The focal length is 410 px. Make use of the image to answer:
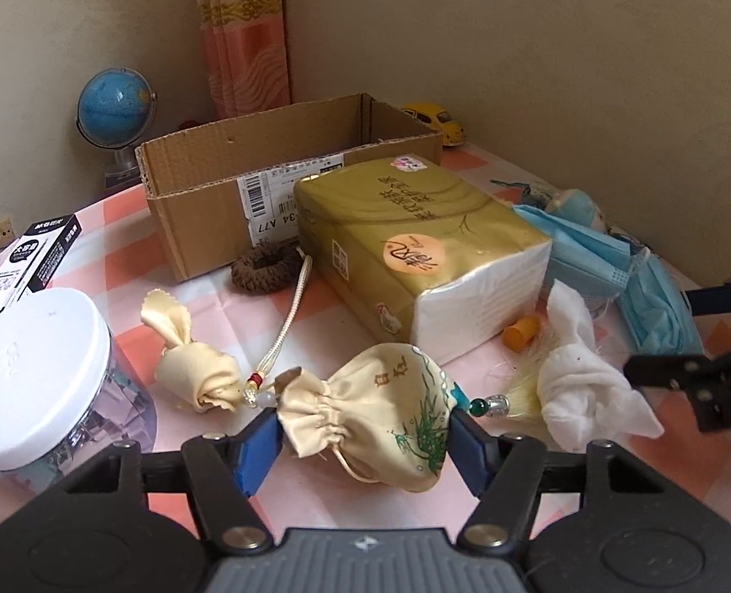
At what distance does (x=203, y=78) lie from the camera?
1.042m

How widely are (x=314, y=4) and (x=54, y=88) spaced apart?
2.549 feet

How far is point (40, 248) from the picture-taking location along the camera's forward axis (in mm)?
295

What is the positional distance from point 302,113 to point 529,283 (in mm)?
275

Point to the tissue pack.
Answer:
(425, 247)

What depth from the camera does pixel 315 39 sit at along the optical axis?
0.677m

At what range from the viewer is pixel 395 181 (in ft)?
0.808

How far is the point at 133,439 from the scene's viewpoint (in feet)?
0.556

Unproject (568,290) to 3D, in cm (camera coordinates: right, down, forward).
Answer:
(11.0, -0.4, 20.4)

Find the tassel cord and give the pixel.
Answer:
(288, 324)

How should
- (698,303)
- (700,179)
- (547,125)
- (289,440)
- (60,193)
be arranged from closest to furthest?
(289,440) → (698,303) → (700,179) → (547,125) → (60,193)

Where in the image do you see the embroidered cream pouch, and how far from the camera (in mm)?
(370, 407), 143 mm

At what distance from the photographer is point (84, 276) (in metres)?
0.291

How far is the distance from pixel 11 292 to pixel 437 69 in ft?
1.733

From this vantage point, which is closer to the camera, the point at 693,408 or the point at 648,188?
the point at 693,408

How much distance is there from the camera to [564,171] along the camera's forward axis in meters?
0.372

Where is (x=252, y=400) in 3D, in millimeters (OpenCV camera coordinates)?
(-54, 49, 185)

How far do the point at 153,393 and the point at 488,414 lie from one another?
0.594 feet

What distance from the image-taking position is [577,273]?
0.221m

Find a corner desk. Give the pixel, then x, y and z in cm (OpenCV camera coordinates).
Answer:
(315, 500), at (-2.2, 8.9, 16.2)

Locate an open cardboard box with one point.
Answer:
(288, 170)

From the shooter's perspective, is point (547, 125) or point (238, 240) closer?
point (238, 240)
